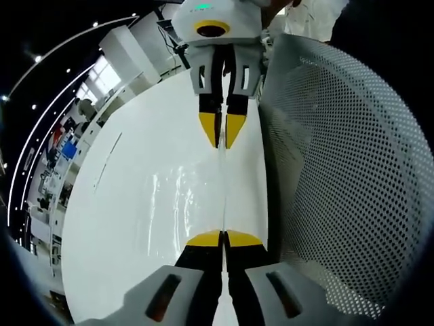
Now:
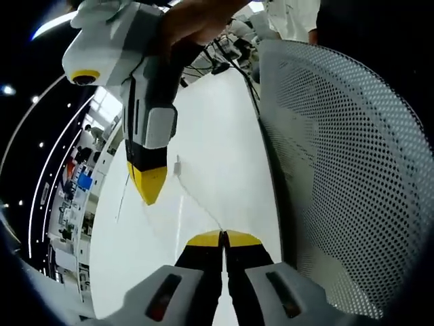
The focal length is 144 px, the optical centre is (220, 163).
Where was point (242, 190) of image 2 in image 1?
[233, 166]
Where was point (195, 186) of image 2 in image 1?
[184, 157]
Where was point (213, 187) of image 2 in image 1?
[203, 160]
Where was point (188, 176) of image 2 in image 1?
[178, 148]
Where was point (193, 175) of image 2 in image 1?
[183, 147]
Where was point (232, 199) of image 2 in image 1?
[221, 173]
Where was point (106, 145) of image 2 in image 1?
[96, 116]
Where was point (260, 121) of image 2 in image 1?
[260, 107]
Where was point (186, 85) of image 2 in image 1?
[189, 67]
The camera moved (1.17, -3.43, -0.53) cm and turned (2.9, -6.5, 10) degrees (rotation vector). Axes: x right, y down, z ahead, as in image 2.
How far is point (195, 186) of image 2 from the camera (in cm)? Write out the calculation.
In image 1: (184, 157)
Lens distortion: small
With the camera's turn undone = (184, 157) rotated by (-2.9, 6.5, -10) degrees = (201, 169)
Shift in y = 169 − 186 = -17 px
Pixels from centre = 169 − 163 = 6 px
Depth = (focal length × move down − pixels from centre × move ahead) / shift = (144 × (-3.43) − 6 × (-0.53)) / (-17) = (-493.92 − (-3.18)) / (-17) = -490.74 / (-17) = 28.9 cm
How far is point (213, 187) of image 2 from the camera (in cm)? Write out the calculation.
In image 1: (203, 160)
Lens distortion: small
With the camera's turn undone = (203, 160) rotated by (-2.9, 6.5, -10) degrees = (220, 169)
Shift in y = 169 − 187 = -18 px
Pixels from centre = 169 − 163 = 6 px
Depth = (focal length × move down − pixels from centre × move ahead) / shift = (144 × (-3.43) − 6 × (-0.53)) / (-18) = (-493.92 − (-3.18)) / (-18) = -490.74 / (-18) = 27.3 cm
